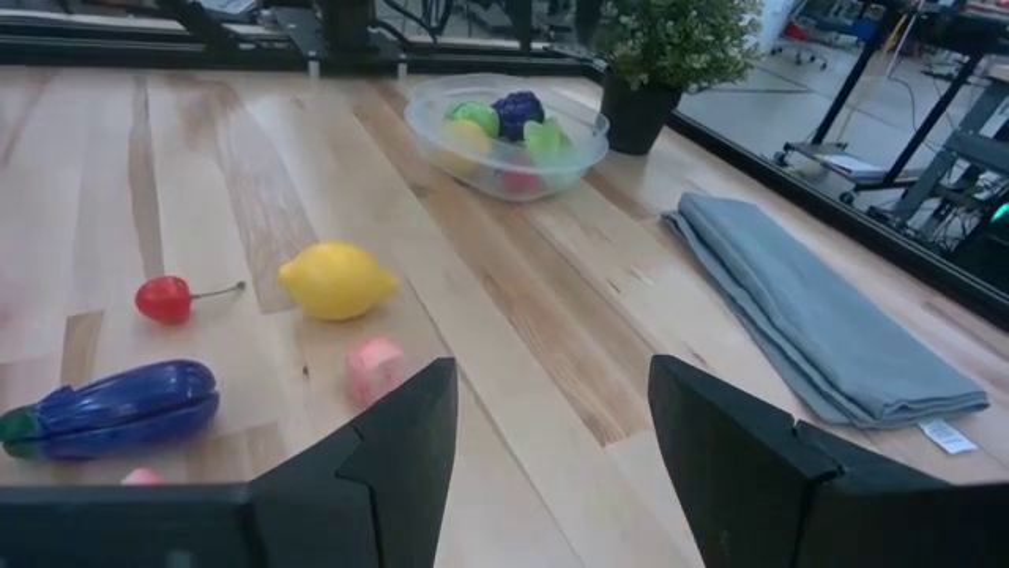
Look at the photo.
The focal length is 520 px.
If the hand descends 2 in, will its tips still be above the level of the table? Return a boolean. true
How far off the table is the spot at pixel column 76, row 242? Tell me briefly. Its height is 0.0 in.
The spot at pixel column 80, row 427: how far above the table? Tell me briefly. It's 0.9 in up.
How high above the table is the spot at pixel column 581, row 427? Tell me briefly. Its height is 0.0 in.
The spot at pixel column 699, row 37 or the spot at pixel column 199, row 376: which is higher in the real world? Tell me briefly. It's the spot at pixel column 699, row 37.
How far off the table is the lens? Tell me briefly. The camera is at 8.2 in.
